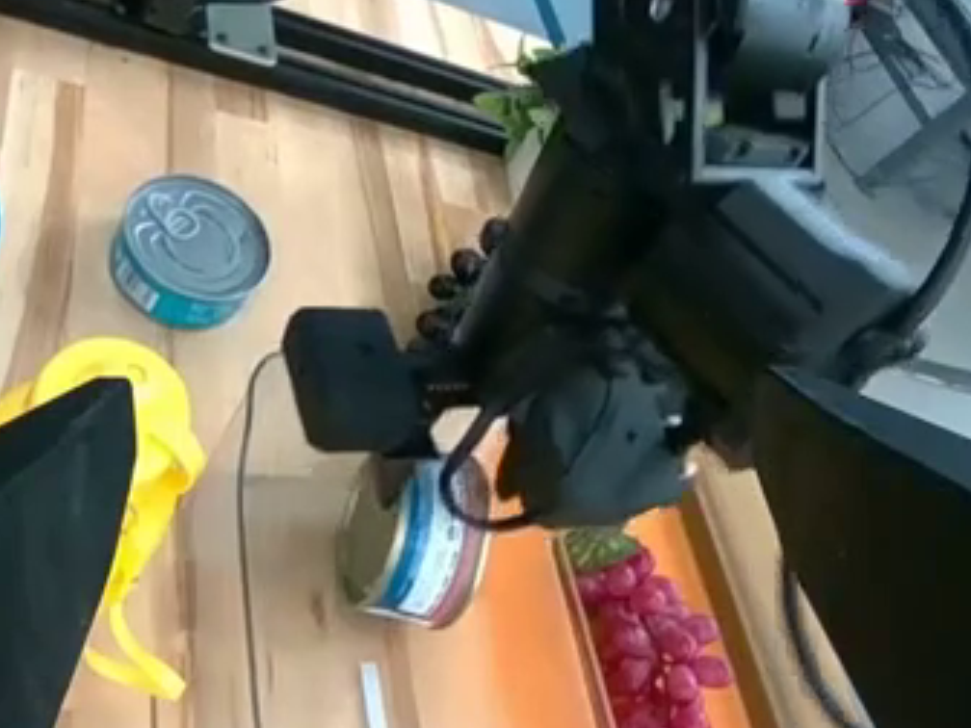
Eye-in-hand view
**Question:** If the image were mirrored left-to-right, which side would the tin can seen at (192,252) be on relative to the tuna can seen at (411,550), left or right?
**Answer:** right

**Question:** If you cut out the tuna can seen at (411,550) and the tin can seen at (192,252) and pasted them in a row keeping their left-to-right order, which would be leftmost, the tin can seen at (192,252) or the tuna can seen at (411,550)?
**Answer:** the tin can

